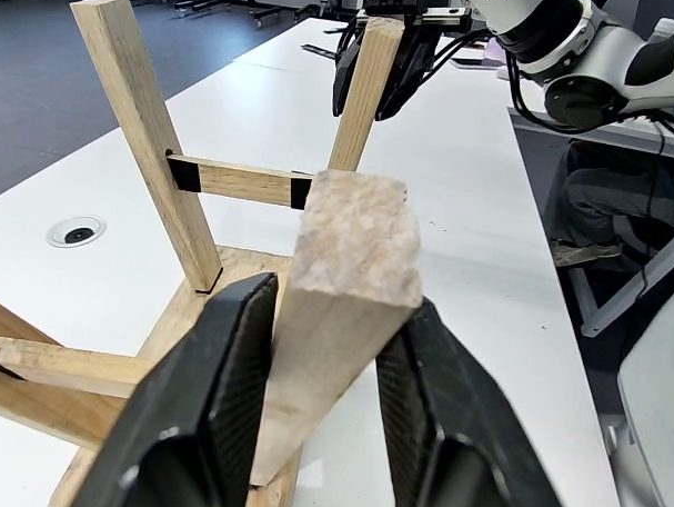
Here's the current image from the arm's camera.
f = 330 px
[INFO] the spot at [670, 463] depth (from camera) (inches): 8.2
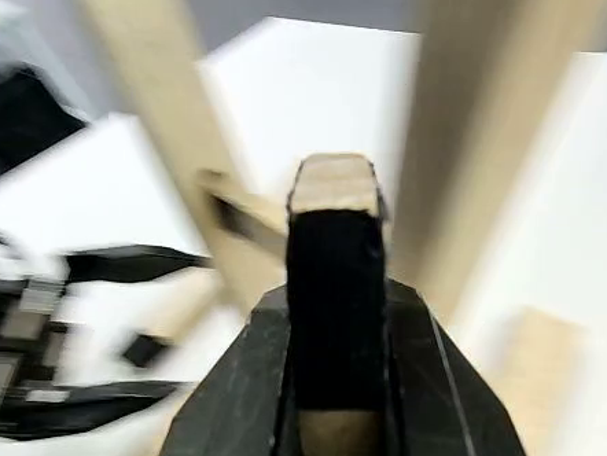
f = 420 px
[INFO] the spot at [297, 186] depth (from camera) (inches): 2.6
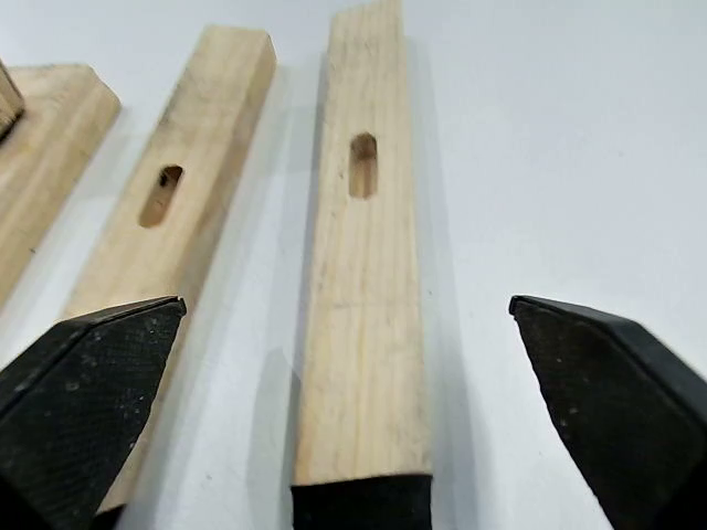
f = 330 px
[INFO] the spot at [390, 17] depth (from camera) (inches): 6.6
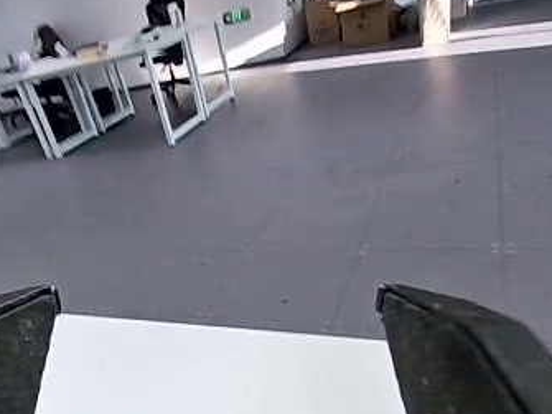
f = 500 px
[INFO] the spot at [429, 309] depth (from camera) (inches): 3.3
